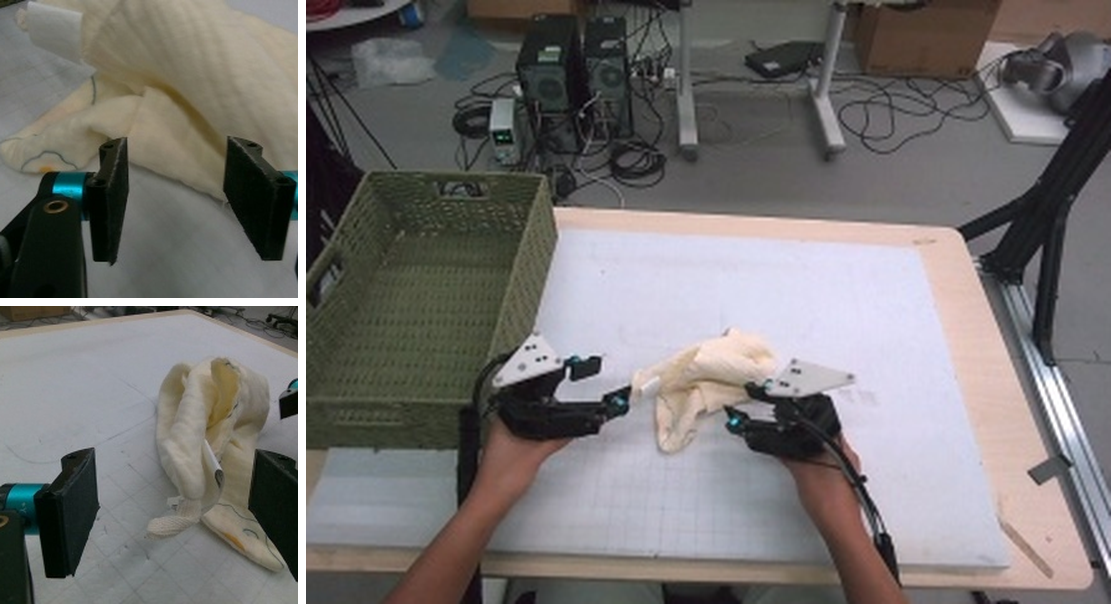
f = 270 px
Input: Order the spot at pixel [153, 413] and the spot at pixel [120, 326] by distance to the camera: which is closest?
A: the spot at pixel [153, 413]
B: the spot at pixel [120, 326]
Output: A
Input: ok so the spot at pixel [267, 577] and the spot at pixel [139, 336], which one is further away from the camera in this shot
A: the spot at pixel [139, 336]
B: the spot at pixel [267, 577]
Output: A
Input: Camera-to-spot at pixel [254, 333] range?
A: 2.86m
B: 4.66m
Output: A
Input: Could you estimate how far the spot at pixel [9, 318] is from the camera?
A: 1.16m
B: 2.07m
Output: B
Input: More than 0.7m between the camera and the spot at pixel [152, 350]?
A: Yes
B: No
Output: B
